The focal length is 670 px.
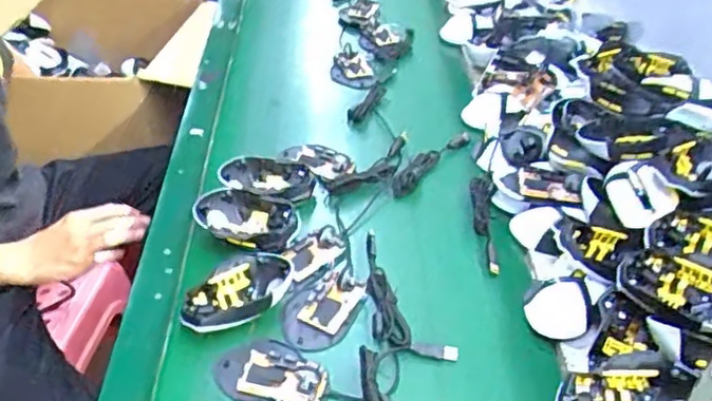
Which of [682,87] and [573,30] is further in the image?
[573,30]

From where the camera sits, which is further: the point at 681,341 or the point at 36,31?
the point at 36,31

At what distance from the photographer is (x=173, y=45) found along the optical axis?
141.2 centimetres

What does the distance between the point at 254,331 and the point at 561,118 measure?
473mm

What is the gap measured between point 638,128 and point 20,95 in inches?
40.46

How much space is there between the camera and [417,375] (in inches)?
26.14

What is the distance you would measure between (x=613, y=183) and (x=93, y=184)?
2.646 feet

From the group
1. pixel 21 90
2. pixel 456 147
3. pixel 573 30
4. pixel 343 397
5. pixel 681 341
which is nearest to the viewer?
pixel 681 341

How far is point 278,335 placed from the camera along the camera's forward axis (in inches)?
27.22

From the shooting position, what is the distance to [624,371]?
1.864ft

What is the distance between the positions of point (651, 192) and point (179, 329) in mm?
510

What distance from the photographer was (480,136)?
0.948 metres

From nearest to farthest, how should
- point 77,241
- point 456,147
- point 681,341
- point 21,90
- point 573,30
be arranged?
1. point 681,341
2. point 77,241
3. point 456,147
4. point 573,30
5. point 21,90

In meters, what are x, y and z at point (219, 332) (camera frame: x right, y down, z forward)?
(-0.140, 0.136, 0.686)

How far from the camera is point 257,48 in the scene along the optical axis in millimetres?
1283

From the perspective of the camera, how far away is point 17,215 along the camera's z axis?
3.184ft

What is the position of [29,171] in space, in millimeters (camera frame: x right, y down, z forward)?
(-483, -43, 990)

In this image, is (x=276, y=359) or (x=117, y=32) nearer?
(x=276, y=359)

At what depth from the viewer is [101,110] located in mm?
1196

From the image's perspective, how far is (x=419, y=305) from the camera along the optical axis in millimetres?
741

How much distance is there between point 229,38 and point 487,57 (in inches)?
18.85

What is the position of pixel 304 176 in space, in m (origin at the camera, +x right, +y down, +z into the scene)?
(-0.065, -0.030, 0.854)

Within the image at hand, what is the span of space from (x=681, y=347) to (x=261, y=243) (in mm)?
438
